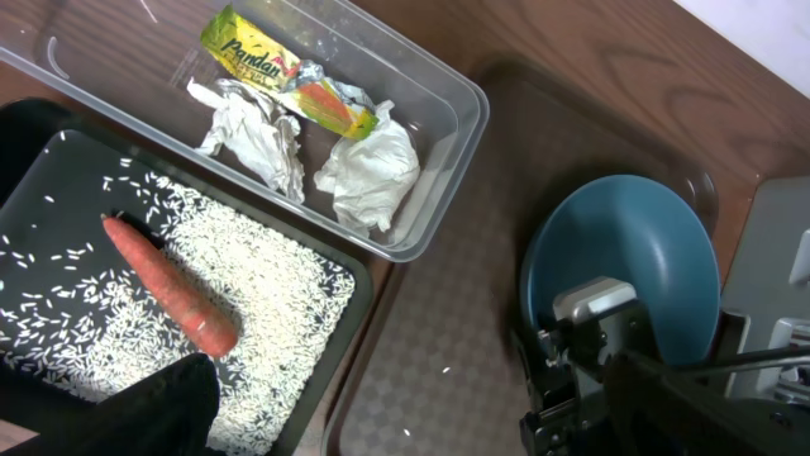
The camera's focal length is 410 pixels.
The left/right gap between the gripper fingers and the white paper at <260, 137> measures 0.107 meters to the left.
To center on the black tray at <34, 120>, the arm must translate left.
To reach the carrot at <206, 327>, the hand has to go left.
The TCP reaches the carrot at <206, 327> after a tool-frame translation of 0.144 meters to the left, 0.120 meters down and 0.161 meters forward.
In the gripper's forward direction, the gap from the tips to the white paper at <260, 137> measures 0.224 meters.
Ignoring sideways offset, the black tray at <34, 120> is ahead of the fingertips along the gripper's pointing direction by 0.205 meters.
